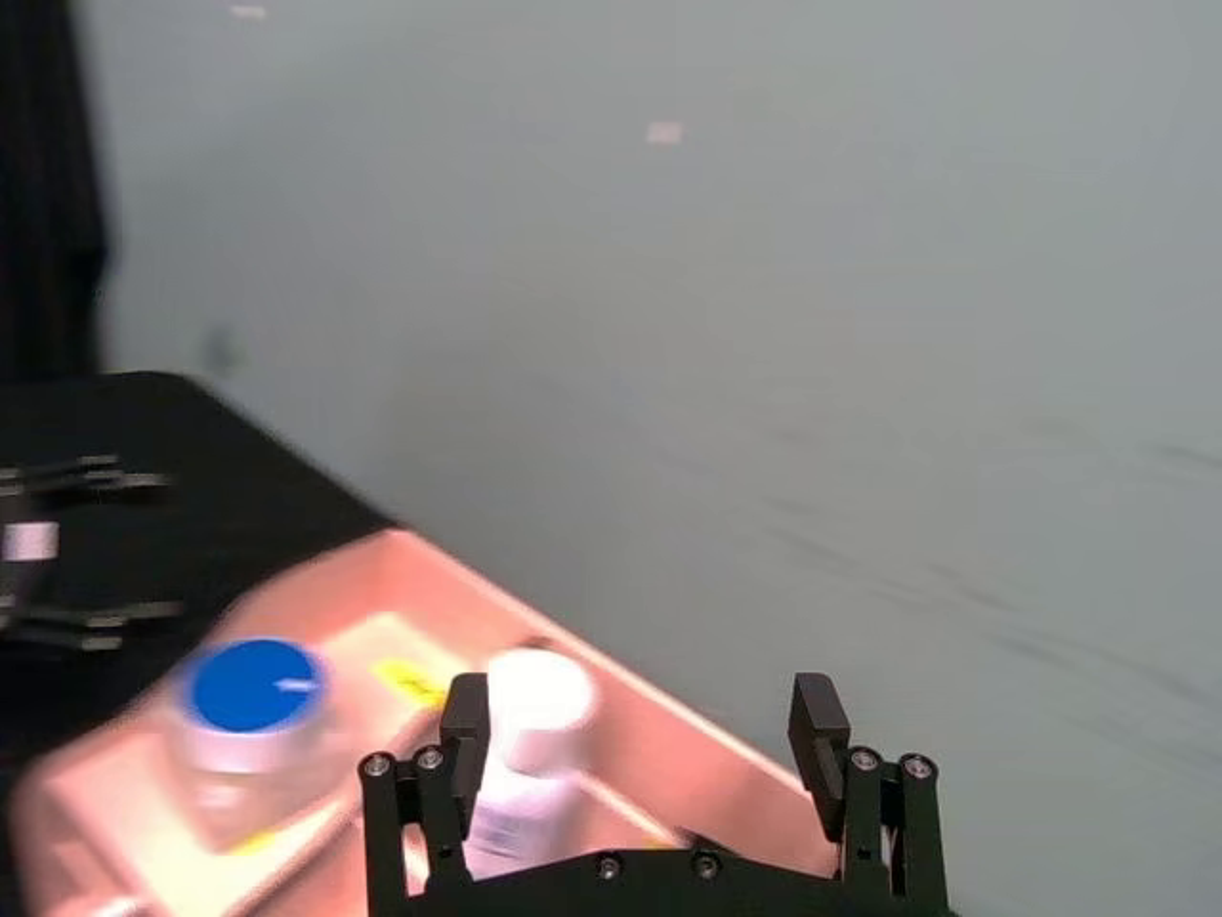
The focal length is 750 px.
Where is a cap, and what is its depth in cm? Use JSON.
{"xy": [541, 696], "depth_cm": 24.8}
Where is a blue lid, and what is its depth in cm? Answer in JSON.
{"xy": [252, 686], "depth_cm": 28.8}
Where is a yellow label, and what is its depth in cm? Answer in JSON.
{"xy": [409, 679], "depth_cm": 38.8}
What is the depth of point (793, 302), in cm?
42.0
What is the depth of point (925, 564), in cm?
41.0
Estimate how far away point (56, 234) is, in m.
0.84
